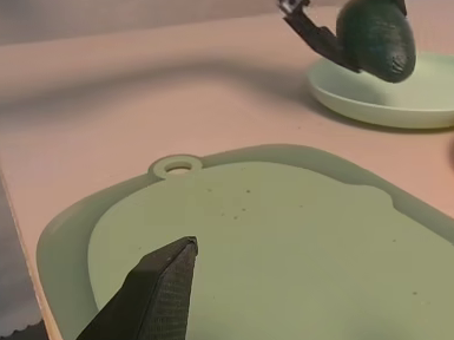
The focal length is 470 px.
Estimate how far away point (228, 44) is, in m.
0.613
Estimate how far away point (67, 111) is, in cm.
41.9
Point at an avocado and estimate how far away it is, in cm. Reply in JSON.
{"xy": [375, 36], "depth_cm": 38.0}
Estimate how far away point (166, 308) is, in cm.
10.2
